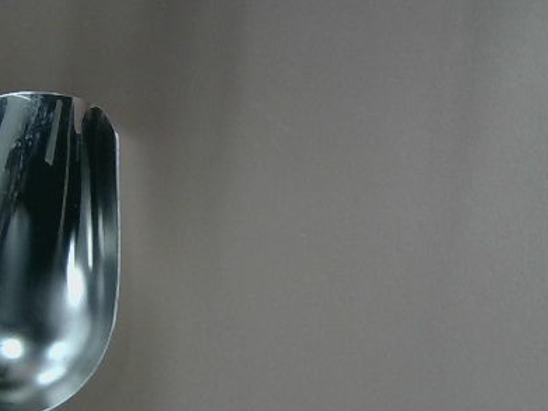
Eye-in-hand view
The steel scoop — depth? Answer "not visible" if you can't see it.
From the look of it, the steel scoop is 290 millimeters from the camera.
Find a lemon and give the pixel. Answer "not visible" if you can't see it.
not visible
